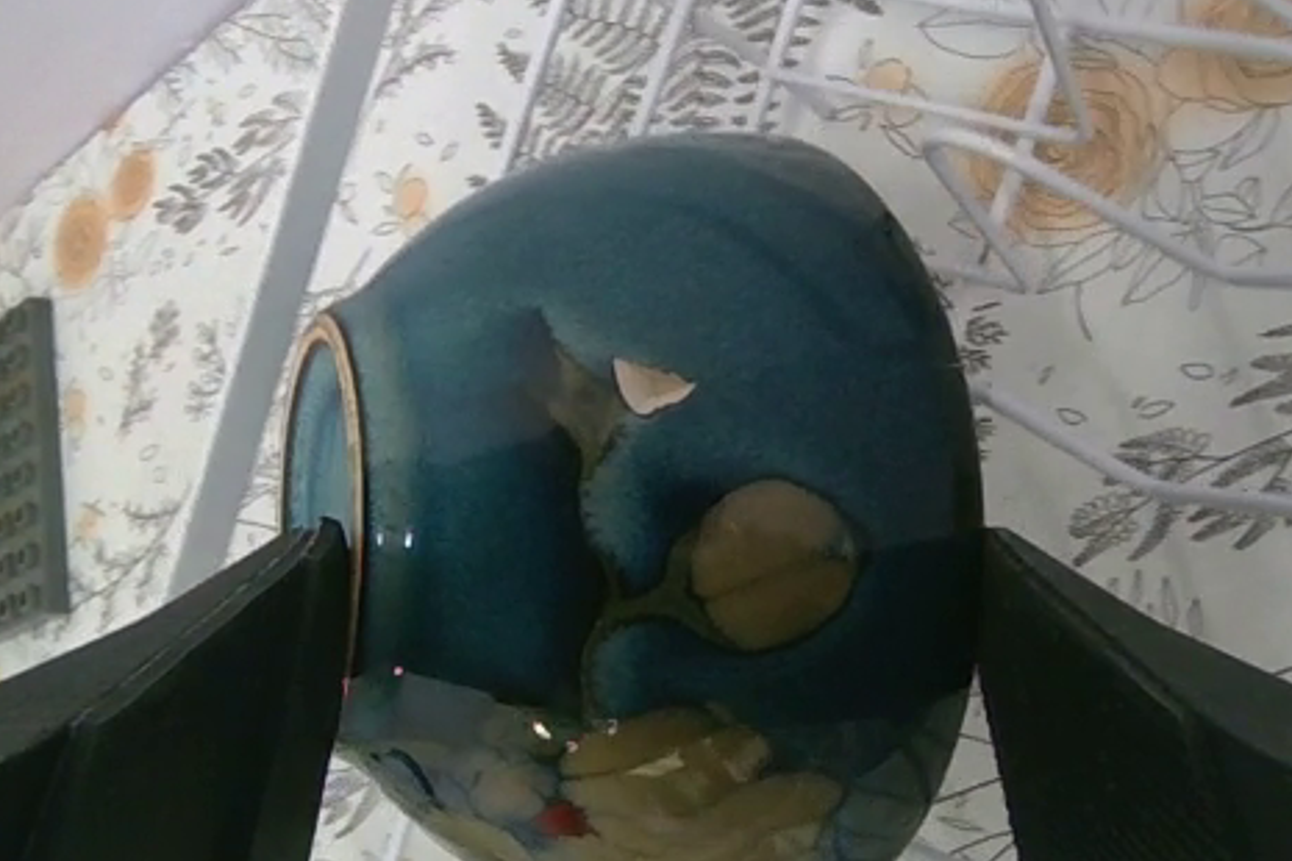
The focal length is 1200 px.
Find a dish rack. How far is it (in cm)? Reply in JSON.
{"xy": [976, 140], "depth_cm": 25.0}
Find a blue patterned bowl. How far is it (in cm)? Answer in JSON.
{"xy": [632, 454], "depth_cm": 12.5}
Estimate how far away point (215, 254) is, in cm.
41.5
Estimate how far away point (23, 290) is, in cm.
49.4
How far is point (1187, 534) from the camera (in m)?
0.220
